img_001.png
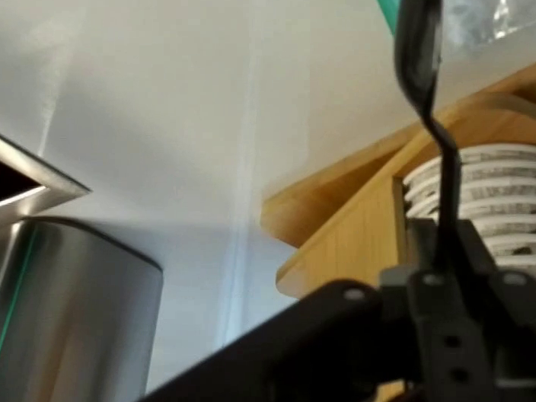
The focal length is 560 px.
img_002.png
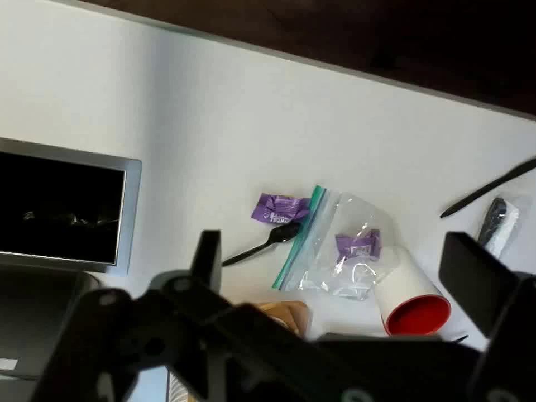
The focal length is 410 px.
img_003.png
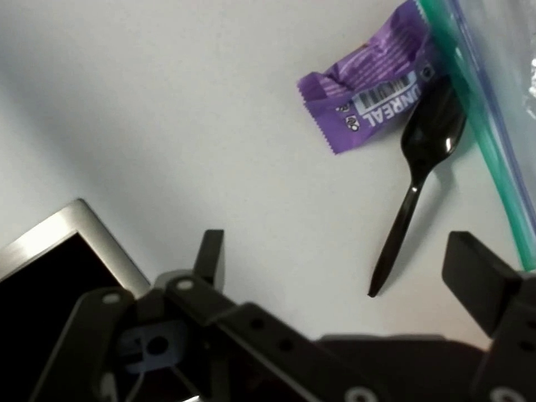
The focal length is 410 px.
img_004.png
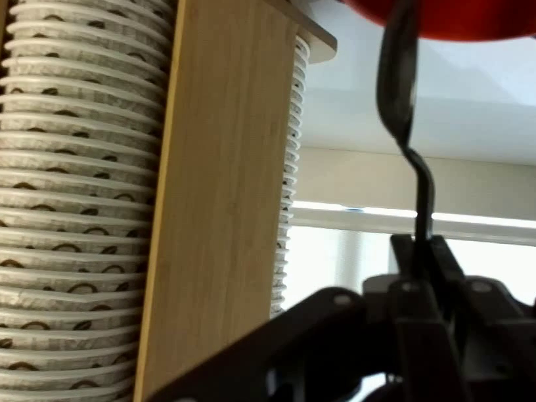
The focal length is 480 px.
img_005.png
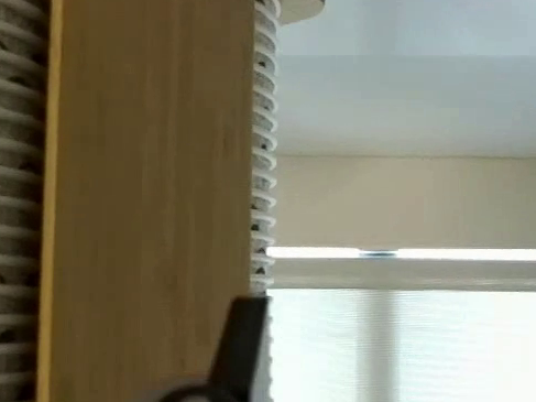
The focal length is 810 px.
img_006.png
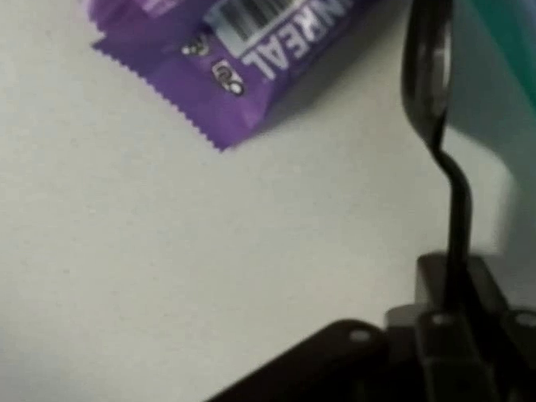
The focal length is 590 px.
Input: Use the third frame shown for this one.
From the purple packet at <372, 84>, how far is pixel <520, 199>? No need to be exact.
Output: ~102 millimeters
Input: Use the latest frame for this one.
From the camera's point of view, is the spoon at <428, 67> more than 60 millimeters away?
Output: yes
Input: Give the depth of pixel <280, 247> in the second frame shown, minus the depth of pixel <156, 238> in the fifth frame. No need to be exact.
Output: 299 millimeters
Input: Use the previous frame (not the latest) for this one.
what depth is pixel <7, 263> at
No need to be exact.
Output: ~264 millimeters
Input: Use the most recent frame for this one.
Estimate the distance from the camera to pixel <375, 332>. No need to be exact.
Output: ~119 millimeters
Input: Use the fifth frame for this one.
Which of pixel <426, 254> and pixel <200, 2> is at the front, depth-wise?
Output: pixel <200, 2>
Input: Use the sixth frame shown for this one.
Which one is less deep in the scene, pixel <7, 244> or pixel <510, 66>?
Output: pixel <510, 66>
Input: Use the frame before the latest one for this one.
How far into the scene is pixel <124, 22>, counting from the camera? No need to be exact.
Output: ~295 millimeters
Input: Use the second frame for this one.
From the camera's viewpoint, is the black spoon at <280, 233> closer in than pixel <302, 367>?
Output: no
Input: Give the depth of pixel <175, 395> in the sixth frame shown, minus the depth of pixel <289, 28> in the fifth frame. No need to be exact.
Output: -355 millimeters
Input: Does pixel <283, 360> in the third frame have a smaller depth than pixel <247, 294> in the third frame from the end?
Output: yes
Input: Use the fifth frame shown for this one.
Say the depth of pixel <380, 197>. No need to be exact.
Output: ~1002 millimeters
